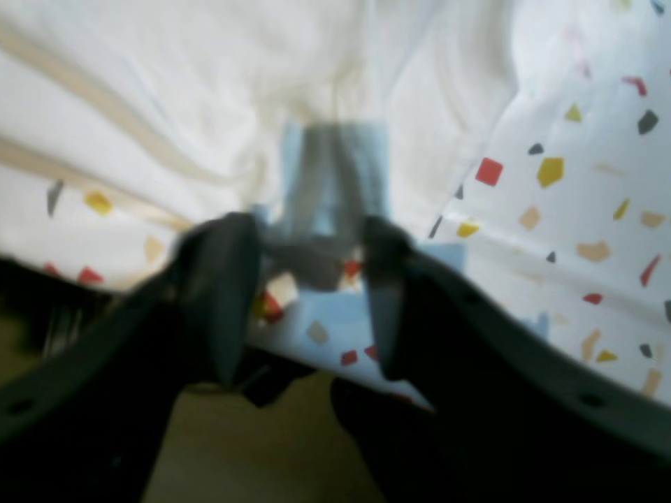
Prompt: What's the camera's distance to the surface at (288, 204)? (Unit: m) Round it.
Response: 0.12

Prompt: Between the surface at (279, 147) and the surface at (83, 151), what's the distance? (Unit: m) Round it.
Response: 0.07

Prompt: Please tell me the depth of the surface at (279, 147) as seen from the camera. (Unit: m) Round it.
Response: 0.12

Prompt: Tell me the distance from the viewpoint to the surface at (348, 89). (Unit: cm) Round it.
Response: 12

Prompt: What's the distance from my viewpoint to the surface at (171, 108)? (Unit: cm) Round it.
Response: 12

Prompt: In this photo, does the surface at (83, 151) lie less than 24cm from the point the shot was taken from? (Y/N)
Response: Y

